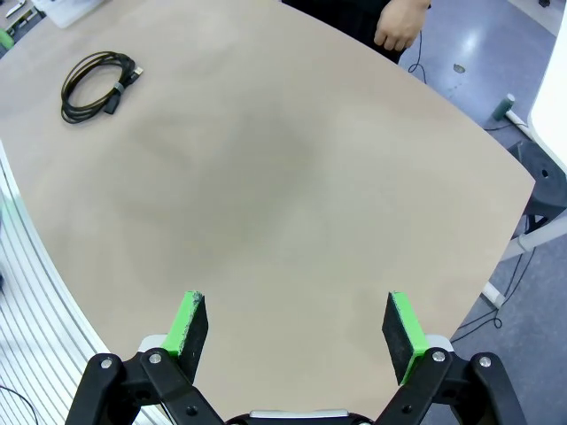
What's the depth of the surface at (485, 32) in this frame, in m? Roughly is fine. It's roughly 1.70 metres from the lens.
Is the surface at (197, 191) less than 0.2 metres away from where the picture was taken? Nope.
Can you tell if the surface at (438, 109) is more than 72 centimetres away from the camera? Nope.
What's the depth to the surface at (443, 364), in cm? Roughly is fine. I'd say 9 centimetres.
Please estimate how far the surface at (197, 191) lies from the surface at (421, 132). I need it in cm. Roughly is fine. 32 centimetres
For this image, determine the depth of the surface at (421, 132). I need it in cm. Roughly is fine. The surface at (421, 132) sits about 42 centimetres away.
